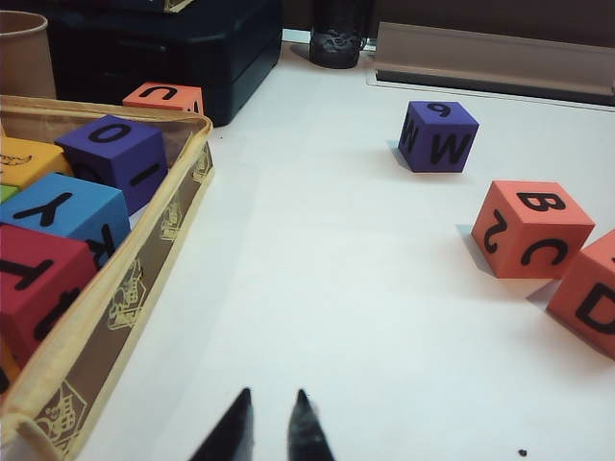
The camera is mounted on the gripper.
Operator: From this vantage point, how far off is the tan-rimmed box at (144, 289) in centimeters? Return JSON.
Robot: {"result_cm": 25.3}
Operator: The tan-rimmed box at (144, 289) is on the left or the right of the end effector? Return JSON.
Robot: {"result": "left"}
